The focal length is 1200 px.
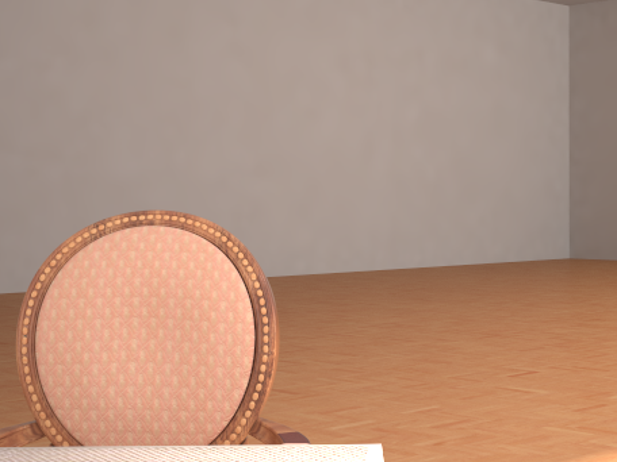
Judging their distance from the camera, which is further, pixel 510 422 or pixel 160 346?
pixel 510 422

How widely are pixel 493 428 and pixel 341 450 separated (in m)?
3.71

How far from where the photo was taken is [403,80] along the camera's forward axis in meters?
16.3

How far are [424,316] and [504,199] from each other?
8.38 meters

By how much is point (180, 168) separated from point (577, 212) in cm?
728

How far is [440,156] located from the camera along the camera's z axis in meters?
16.8

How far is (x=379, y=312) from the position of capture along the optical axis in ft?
32.9

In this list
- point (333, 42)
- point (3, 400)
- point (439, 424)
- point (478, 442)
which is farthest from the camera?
point (333, 42)

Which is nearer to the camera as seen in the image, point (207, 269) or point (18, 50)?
point (207, 269)

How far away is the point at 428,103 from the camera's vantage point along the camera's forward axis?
16619 mm

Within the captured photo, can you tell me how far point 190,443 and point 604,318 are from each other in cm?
791

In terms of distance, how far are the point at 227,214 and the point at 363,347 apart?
275 inches

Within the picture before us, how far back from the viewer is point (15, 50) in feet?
41.8

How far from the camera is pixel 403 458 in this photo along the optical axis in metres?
4.36

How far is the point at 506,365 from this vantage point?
674 centimetres

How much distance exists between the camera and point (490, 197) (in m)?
17.5

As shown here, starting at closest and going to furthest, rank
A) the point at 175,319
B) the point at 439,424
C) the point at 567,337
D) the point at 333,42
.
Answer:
the point at 175,319 < the point at 439,424 < the point at 567,337 < the point at 333,42

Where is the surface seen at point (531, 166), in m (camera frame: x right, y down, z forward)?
(3.39, -0.98, 18.06)

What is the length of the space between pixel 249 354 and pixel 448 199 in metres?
15.3

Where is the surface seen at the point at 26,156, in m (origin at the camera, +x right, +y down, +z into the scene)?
(-2.90, -0.78, 12.83)

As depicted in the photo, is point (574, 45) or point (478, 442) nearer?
point (478, 442)

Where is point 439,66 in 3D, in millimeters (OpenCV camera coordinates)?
(1832, -2309, 16743)

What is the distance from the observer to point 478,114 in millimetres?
17273
